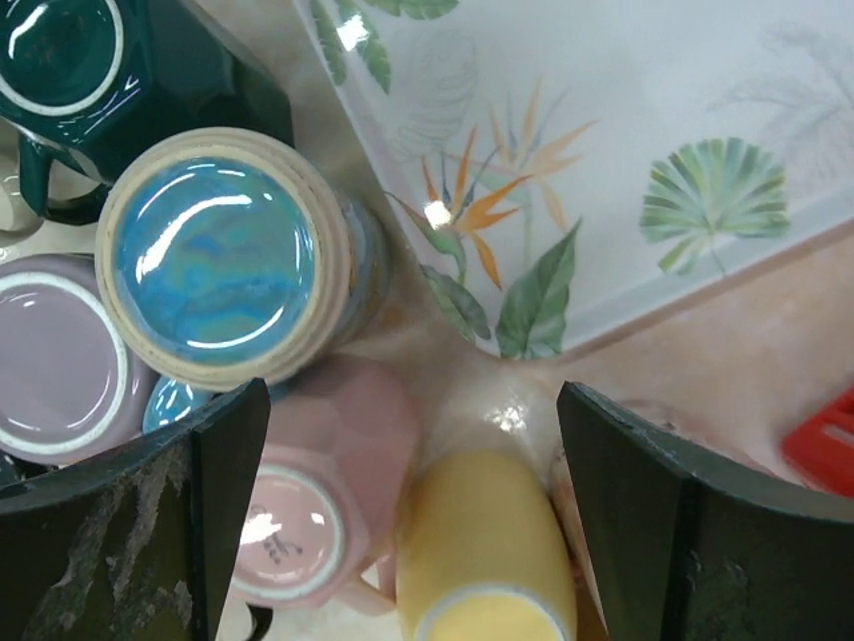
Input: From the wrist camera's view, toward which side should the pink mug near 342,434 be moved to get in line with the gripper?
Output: Right
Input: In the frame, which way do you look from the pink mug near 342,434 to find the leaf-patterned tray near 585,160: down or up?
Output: Up
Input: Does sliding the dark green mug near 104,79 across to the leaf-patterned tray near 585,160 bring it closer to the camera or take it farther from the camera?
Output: Farther
